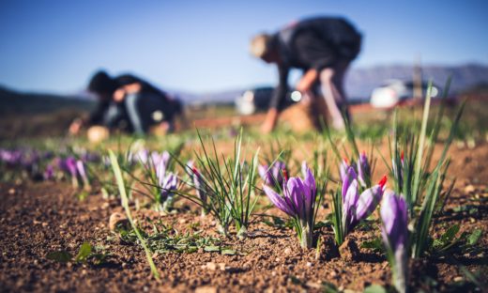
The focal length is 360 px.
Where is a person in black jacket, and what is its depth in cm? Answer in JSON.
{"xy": [313, 59], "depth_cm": 325.9}
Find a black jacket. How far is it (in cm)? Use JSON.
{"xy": [312, 48], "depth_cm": 325.7}
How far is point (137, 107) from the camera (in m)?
4.855
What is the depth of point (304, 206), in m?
1.171
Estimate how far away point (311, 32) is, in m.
3.333
